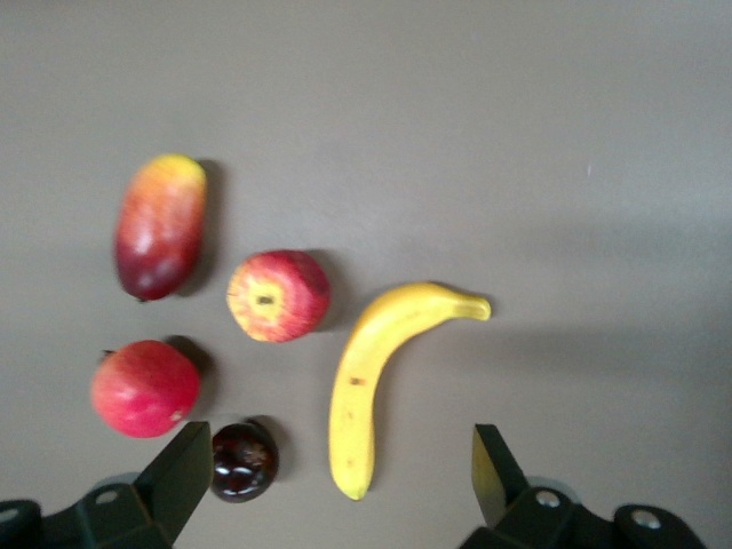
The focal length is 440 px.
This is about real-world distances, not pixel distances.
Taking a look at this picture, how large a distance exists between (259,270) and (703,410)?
0.333m

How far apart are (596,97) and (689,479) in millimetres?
286

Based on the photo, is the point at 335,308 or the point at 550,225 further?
the point at 335,308

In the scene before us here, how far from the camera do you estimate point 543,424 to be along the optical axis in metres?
0.341

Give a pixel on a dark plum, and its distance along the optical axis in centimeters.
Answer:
(241,461), 34.3 centimeters

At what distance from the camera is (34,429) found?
445 mm

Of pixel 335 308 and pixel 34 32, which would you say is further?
pixel 34 32

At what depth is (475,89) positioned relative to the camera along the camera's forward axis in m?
0.327

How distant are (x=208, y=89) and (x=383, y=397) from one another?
0.296 metres

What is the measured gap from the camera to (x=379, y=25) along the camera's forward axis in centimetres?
33.6

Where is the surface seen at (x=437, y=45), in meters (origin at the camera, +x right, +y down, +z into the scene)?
(0.051, -0.175, 0.329)

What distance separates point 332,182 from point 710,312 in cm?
29.2

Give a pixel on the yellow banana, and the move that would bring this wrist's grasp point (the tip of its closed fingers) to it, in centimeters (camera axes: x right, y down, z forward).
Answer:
(361, 364), offset (0.5, 0.0, 16.0)

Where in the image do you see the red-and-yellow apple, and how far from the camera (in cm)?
(278,295), 30.7 cm

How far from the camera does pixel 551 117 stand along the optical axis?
1.043 ft

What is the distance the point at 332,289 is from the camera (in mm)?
365

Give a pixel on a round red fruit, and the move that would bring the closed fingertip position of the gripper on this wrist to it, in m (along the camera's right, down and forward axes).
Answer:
(143, 390), offset (-0.163, 0.023, 0.174)

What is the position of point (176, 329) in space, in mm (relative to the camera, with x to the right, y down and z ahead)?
(-174, 46, 399)

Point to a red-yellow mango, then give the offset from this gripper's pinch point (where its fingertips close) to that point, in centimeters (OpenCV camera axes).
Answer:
(159,224), offset (-14.9, -10.4, 17.0)

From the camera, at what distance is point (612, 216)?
12.45 inches

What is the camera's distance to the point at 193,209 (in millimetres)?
346
